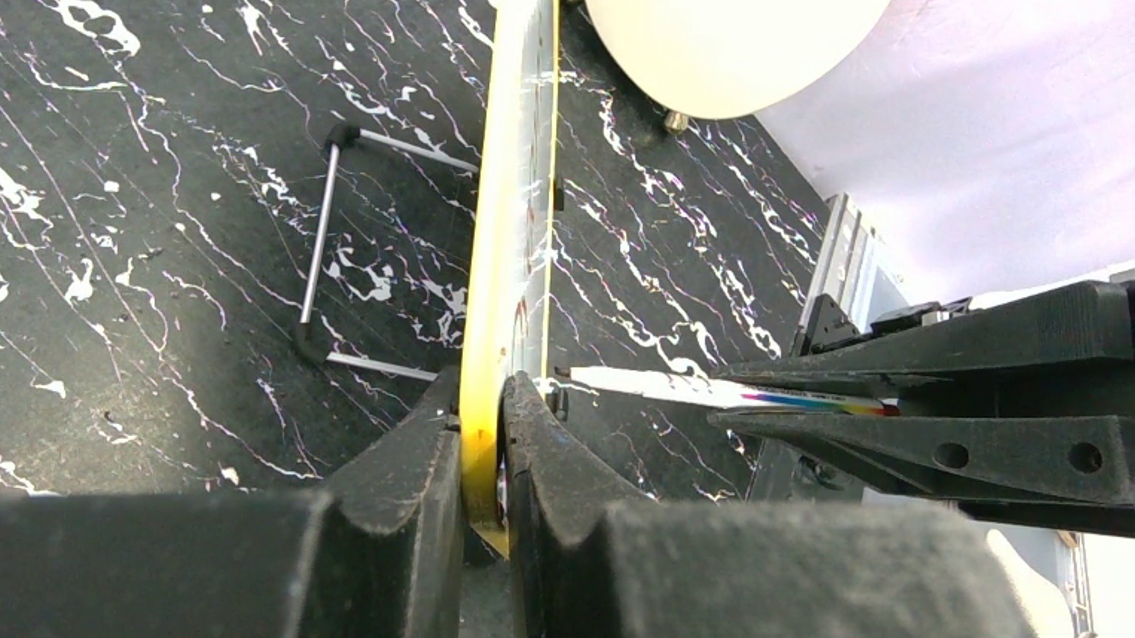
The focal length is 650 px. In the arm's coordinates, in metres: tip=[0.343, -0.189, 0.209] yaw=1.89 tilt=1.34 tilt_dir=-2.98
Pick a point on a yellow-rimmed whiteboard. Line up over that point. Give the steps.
Yellow-rimmed whiteboard: pixel (506, 313)
Spot straight below the gripper: (250, 484)
Offset right in the image ≈ -0.011 m (measured parallel to the ground, though from here the point appears right of the landing spot)
Offset up in the image ≈ 0.006 m
Image right, in the arm's axes = (cos(yaw), sin(yaw)) = (cos(1.89), sin(1.89)) = (-0.314, 0.949)
Image up, in the arm's axes = (-sin(yaw), cos(yaw)) = (-0.949, -0.314)
Move = offset right × image right + offset up × image up = -0.011 × (-0.314, 0.949) + 0.006 × (-0.949, -0.314) = (-0.002, -0.012) m
Goal = tip + move = (0.343, -0.189) + (-0.002, -0.012) = (0.341, -0.201) m
Length of the move = √((-0.002)² + (-0.012)²) = 0.012 m
Lined up already (within 0.02 m)? 0.012 < 0.02, so yes
